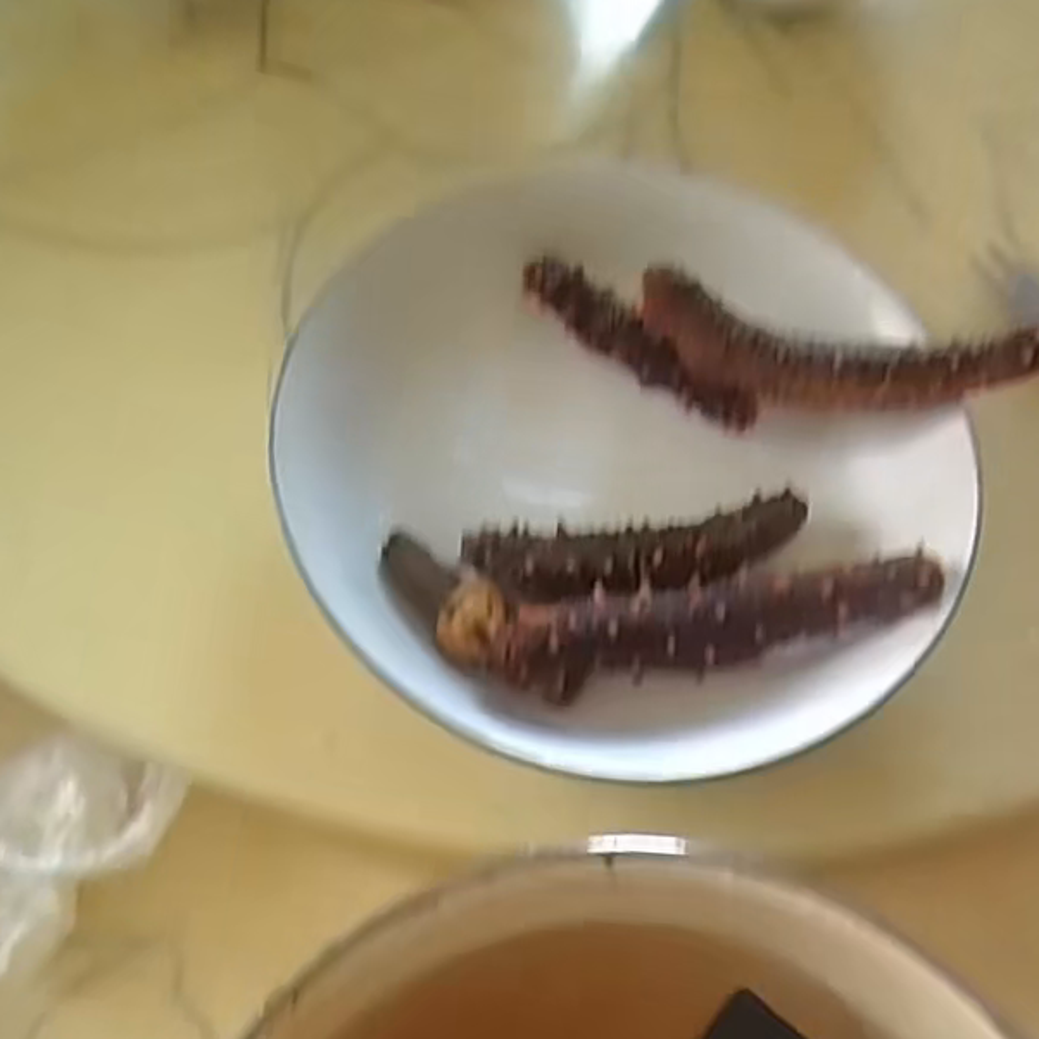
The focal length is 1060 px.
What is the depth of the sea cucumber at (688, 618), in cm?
26.5
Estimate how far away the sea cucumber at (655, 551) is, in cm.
28.2
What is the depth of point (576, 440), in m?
0.279
